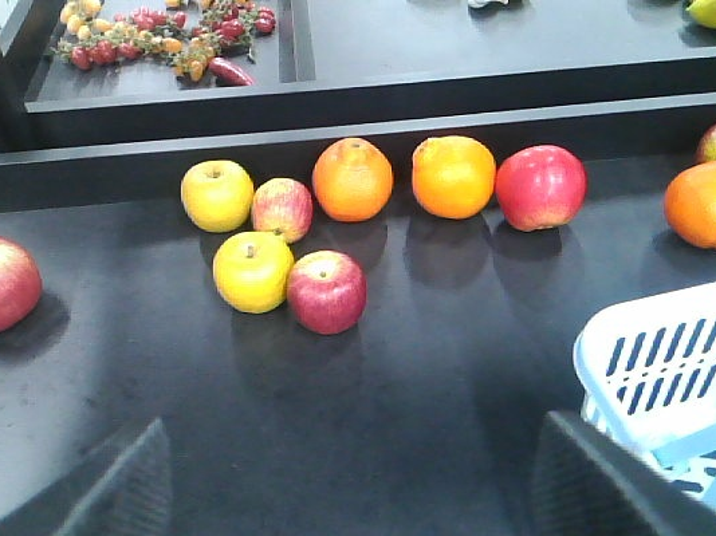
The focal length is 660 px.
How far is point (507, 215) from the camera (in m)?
0.719
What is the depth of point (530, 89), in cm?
84.9
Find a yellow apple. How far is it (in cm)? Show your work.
Location: (216, 188)
Edges: (217, 160), (217, 232)
Size in the image = 232 − 160 = 72 px
Physical size ≈ 8.0 cm
Depth = focal length × physical size ÷ size in the image = 660 × 8.0 ÷ 72 = 73.3 cm
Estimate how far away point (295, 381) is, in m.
0.609
